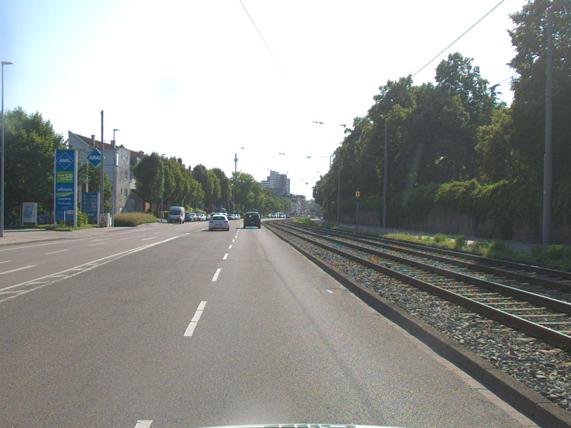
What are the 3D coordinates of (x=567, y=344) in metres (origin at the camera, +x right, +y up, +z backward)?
(3.36, -1.48, -6.92)

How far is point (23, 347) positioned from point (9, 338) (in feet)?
2.46

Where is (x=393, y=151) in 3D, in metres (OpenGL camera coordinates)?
(12.83, 7.04, -68.53)

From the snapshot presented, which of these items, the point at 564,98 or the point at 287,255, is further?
the point at 564,98

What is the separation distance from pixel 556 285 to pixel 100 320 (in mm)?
9933

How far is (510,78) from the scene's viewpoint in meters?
32.9

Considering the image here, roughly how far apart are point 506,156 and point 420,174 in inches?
1242

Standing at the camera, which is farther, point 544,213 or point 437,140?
point 437,140

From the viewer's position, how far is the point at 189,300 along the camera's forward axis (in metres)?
10.2

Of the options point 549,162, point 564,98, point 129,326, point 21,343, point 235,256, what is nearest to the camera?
point 21,343

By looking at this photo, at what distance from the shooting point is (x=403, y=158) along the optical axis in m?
57.0

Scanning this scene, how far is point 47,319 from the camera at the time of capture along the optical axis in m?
8.21

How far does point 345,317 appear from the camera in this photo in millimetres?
8683

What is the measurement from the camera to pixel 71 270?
15.4 metres

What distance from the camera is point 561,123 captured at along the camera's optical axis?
28092 millimetres

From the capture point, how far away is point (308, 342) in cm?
691

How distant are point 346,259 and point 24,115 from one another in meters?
53.7

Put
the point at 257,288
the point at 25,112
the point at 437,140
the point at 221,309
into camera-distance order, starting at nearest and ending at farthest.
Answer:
the point at 221,309, the point at 257,288, the point at 437,140, the point at 25,112

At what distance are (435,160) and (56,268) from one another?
54559mm

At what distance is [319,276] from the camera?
14323 mm

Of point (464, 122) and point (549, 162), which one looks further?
point (464, 122)

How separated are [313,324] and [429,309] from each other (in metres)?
1.99

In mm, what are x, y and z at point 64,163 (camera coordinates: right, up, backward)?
(-19999, 4380, -51838)
